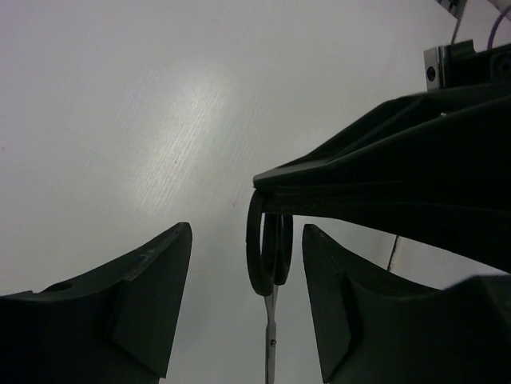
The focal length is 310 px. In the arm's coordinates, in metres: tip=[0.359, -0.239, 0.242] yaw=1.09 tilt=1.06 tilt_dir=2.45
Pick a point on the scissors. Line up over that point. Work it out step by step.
Scissors: at (268, 263)
Going straight down, the gripper lands at: (245, 230)
Gap right in the image ≈ 0.011 m
Gap up in the image ≈ -0.015 m
Image right, in the arm's axes = (cos(yaw), sin(yaw)) = (cos(1.09), sin(1.09)) = (0.462, 0.887)
Image up, in the arm's axes = (-sin(yaw), cos(yaw)) = (-0.887, 0.462)
Move = gap right · image right + gap up · image up = 0.011 · (0.462, 0.887) + (-0.015) · (-0.887, 0.462) = (0.018, 0.003) m
New position = tip + move = (0.359, -0.239) + (0.018, 0.003) = (0.377, -0.236) m
Length of the move = √(0.018² + 0.003²) = 0.018 m
Lined up before moving (within 0.02 m)? 0.018 < 0.02, so yes
